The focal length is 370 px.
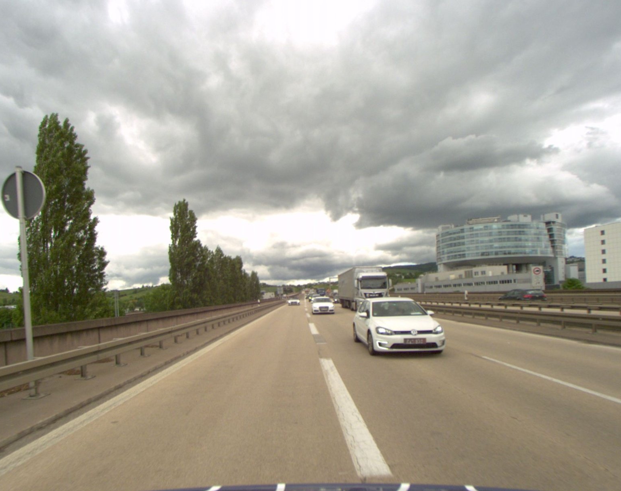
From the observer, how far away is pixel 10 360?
5.89 metres

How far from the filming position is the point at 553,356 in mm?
9555

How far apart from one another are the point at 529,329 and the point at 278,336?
1005cm

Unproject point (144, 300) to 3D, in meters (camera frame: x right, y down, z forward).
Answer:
(-29.22, 9.56, 61.62)

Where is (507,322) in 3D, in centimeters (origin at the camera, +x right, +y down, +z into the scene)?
(919, 370, 1760)

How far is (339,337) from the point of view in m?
14.7

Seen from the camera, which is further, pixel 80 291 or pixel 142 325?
pixel 80 291

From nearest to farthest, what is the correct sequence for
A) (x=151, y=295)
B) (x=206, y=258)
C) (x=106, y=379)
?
(x=106, y=379) → (x=206, y=258) → (x=151, y=295)

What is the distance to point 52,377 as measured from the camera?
5.16m

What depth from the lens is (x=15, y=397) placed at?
437cm

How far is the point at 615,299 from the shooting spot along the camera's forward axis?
28722 mm

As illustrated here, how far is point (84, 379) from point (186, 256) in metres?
48.1

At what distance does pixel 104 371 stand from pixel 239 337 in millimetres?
7104

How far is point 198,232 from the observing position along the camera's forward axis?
54.9 m

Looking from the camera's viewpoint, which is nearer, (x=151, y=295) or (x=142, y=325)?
(x=142, y=325)

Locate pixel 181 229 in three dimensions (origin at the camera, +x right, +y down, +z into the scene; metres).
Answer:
(-19.53, -2.27, 54.78)

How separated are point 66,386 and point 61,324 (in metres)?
19.4

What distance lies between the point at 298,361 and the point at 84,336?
521 cm

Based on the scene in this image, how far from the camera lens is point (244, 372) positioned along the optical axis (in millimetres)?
7907

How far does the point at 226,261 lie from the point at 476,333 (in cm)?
6401

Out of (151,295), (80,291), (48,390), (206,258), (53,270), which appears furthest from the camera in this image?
(151,295)

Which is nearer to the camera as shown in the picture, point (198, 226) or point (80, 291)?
point (80, 291)

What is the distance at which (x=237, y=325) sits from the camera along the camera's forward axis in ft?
66.3
